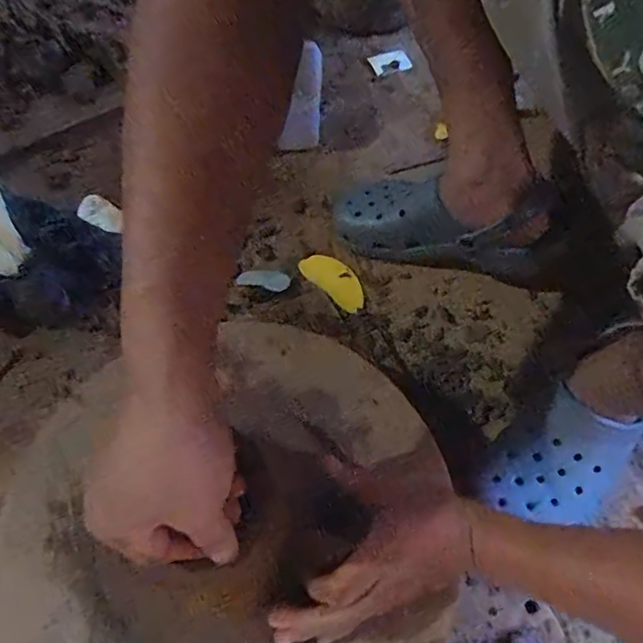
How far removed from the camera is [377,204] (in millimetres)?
674

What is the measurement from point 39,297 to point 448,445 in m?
0.529

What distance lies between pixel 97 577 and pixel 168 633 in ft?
0.255

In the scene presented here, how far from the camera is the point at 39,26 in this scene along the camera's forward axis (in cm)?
81.0

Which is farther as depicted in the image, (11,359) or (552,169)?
(11,359)

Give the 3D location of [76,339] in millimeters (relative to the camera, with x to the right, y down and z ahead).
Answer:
(-314, 23, 666)

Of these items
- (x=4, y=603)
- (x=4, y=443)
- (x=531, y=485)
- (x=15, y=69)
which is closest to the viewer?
(x=4, y=603)

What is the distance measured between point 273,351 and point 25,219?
38.2 centimetres

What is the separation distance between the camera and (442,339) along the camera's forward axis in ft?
2.109

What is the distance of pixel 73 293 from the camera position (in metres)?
0.671

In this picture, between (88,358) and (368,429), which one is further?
(88,358)

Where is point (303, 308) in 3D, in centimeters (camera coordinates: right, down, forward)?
(-2.2, -1.6, 65.7)

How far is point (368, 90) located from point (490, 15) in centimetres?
40.5

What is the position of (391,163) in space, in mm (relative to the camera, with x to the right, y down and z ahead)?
(104, -232, 786)

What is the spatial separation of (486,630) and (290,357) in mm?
323

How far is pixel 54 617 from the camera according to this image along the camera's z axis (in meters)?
0.415

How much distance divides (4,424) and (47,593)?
27.0 cm

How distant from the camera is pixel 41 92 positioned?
83.7cm

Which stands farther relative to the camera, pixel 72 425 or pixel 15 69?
pixel 15 69

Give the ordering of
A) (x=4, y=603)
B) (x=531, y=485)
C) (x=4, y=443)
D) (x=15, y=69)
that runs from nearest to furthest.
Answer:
1. (x=4, y=603)
2. (x=531, y=485)
3. (x=4, y=443)
4. (x=15, y=69)

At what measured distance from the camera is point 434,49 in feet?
1.660

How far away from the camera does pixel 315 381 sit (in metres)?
0.531

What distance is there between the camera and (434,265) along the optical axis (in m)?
0.694
